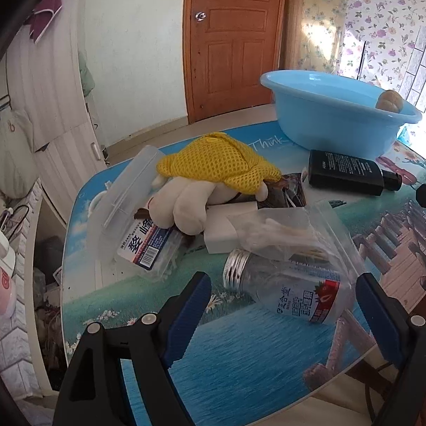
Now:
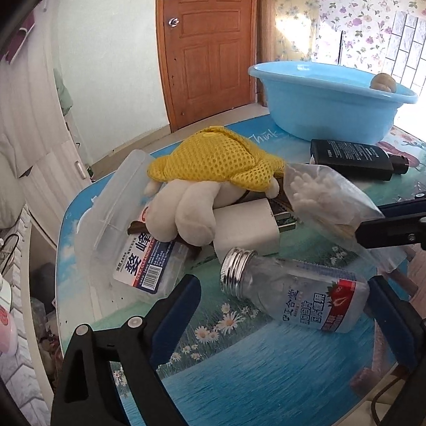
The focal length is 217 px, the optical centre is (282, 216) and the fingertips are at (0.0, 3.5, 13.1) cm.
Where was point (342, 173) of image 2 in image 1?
[334, 185]
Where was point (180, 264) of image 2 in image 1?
[174, 249]
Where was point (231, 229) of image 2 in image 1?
[221, 225]
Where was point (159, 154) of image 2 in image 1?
[169, 150]
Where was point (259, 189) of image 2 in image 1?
[248, 192]
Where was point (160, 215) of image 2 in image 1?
[161, 206]
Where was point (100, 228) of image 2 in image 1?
[110, 211]
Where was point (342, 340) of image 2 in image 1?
[303, 334]
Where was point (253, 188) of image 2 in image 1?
[243, 191]
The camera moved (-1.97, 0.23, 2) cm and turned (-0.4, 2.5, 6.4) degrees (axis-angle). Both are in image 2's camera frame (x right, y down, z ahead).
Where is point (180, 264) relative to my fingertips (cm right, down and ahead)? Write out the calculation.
In image 1: (174, 249)
Lens distortion: too large to triangulate
Estimated depth ≈ 12.3 cm
Right of the camera ≈ -6.4 cm
Down from the camera ≈ 3.0 cm
Offset = (right, down, depth) - fingertips = (-6.4, 3.0, 12.3) - (0.0, 3.5, 13.1) = (-6.4, -0.5, -0.8) cm
Is that point where the fingertips would close? no
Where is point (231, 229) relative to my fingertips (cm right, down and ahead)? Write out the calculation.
In image 1: (221, 225)
Lens distortion: too large to triangulate
Estimated depth ≈ 14.0 cm
Right of the camera = (x - centre x) · depth / focal length = (231 - 282) · 14.0 / 217 = -3.3 cm
Down from the camera = (y - centre y) · depth / focal length = (229 - 216) · 14.0 / 217 = 0.8 cm
Offset = (right, down, depth) - fingertips = (-3.3, 0.8, 14.0) - (0.0, 3.5, 13.1) = (-3.3, -2.7, 0.9) cm
Is that point where the fingertips would close? no
